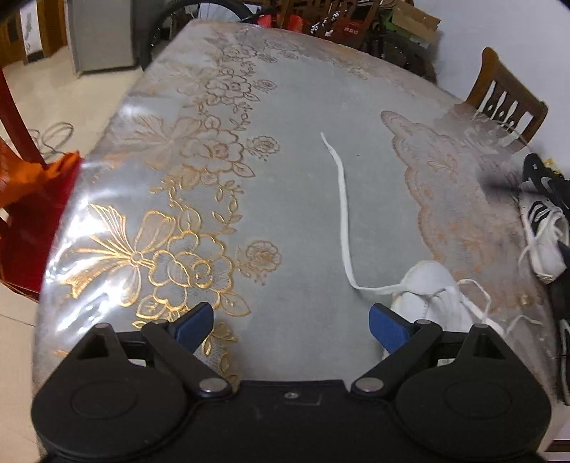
### Compute the depth of point x=98, y=248 in camera coordinates. Reply in plain English.
Depth: 157 millimetres.

### Range to point x=412, y=160? Reply in plain English.
The camera is 303 millimetres from point x=412, y=160.

### Do you think point x=427, y=415 or point x=322, y=20 is closer to the camera? Reply in plain English.
Looks like point x=427, y=415.

### Going by depth from the camera, is point x=117, y=250 the nearer one relative to point x=234, y=65? (Y/N)
Y.

### What's the depth of point x=483, y=236 in this frame? Reply in plain English.
It's roughly 286 millimetres from the lens.

